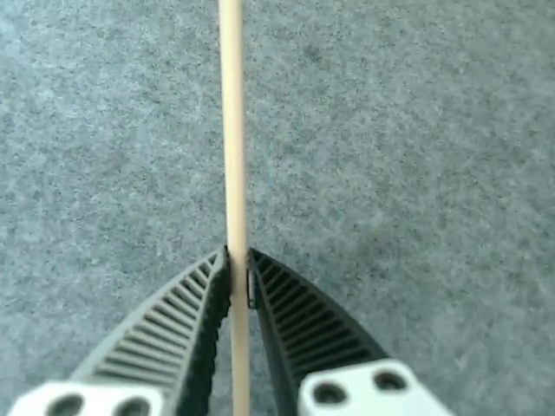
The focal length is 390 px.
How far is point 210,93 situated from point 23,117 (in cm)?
8.6

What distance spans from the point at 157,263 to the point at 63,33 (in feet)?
0.421

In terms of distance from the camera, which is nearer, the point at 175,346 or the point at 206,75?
the point at 175,346

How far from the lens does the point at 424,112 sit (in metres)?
0.206

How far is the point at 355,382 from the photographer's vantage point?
75 millimetres

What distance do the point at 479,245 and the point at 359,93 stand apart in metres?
0.096

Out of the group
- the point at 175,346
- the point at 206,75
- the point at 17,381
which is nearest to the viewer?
the point at 175,346

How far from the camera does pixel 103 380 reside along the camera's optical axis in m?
0.079

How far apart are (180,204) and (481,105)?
16.7 cm

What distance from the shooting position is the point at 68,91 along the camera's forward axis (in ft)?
0.615

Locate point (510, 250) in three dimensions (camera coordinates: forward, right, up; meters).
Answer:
(0.187, 0.111, -0.019)

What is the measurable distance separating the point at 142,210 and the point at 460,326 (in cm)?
14.9

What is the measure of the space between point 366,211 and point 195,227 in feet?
0.259

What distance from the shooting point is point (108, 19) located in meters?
0.201

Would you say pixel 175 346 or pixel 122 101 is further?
pixel 122 101

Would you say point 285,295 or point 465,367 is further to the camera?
point 465,367

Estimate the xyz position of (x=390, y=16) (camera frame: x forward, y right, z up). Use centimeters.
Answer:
(22.5, 6.5, 11.1)

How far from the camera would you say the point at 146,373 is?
81 millimetres

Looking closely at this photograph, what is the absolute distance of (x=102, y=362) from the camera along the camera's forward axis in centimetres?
8.4

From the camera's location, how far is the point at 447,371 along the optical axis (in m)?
0.165

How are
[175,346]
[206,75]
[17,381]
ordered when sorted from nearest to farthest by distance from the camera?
[175,346] < [17,381] < [206,75]

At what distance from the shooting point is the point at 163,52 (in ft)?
0.653

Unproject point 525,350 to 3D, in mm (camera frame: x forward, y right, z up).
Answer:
(173, 110, -62)
